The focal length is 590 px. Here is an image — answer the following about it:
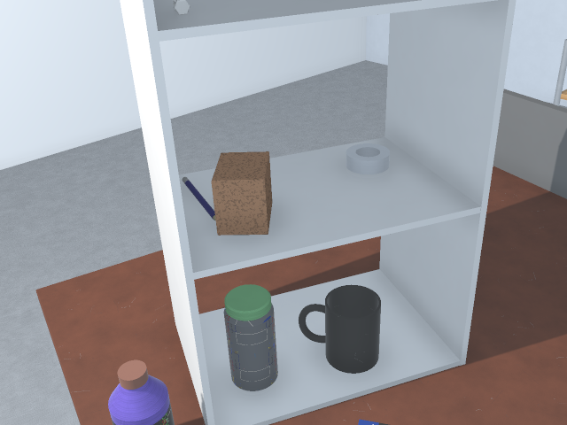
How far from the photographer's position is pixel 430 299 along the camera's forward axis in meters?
0.83

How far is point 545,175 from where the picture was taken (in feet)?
3.94

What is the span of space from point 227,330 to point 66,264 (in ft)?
6.43

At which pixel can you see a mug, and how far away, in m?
(345, 334), 0.745 m

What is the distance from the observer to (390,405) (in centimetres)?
73.7

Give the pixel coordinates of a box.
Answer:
(243, 193)

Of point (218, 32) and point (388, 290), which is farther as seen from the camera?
point (388, 290)

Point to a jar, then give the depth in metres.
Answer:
[251, 337], 0.706 metres

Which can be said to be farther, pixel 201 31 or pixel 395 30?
pixel 395 30

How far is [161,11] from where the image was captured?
0.55m

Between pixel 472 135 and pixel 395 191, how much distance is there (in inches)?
4.35

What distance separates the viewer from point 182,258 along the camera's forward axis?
22.59 inches

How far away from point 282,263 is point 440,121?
0.41 m

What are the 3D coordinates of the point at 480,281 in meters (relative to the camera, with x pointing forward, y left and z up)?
(0.950, -0.316, -0.110)

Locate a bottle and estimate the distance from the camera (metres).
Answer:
(139, 397), 0.619 metres

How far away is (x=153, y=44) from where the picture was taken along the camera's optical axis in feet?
1.55

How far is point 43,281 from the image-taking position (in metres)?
2.39

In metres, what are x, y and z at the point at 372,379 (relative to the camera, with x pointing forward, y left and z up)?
(0.765, -0.115, -0.215)

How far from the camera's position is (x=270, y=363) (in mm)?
740

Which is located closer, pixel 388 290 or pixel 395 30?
pixel 395 30

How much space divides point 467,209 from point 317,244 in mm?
182
